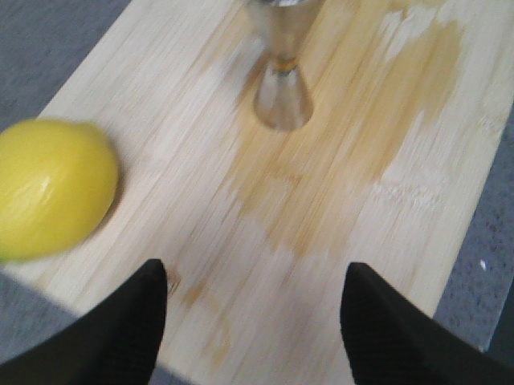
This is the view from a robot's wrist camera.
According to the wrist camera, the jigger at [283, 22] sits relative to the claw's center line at 7.4 cm up.
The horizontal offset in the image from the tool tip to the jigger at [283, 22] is 1.3 cm to the right.
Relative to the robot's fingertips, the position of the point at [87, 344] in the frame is lower.
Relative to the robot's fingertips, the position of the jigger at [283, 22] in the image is higher.
